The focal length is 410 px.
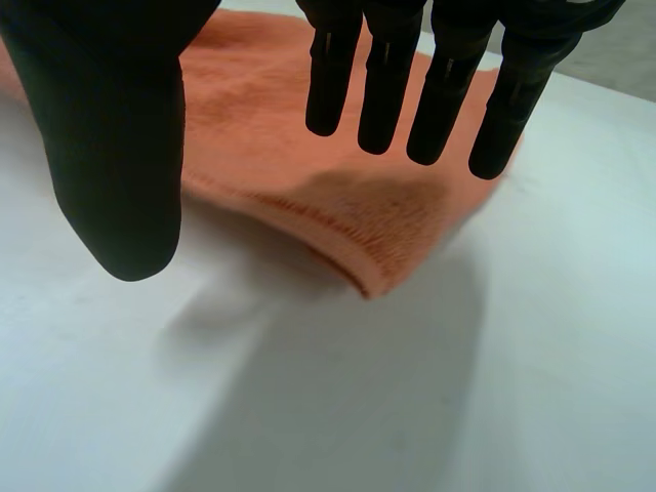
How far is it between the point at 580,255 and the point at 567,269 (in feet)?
0.058

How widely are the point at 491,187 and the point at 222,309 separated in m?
0.189

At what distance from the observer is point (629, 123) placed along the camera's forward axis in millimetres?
417

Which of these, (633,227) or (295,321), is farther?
(633,227)

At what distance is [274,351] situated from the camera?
16.8cm

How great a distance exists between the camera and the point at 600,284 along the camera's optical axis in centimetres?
21.7

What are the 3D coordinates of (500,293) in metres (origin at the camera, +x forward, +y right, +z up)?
(0.204, 0.089, -0.026)

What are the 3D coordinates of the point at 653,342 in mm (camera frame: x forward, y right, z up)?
(193, 159, -48)

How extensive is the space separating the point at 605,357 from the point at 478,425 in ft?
0.253

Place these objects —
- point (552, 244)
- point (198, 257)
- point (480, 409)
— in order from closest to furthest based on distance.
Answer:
point (480, 409) < point (198, 257) < point (552, 244)

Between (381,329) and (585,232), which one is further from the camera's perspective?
(585,232)

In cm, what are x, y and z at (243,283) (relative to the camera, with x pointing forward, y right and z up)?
(18.9, -3.8, -1.9)

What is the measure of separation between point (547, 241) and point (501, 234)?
2.8cm

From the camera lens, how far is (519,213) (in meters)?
0.252

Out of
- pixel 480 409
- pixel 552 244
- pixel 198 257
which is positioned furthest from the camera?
pixel 552 244

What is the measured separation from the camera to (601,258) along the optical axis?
0.761 ft

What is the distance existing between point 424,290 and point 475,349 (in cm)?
3.6

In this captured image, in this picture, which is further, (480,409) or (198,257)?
(198,257)

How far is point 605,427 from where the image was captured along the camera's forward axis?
0.521 feet

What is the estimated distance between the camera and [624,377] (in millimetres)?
176

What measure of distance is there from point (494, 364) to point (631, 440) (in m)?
0.055

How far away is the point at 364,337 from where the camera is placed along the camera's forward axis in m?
0.177

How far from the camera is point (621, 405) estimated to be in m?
0.166
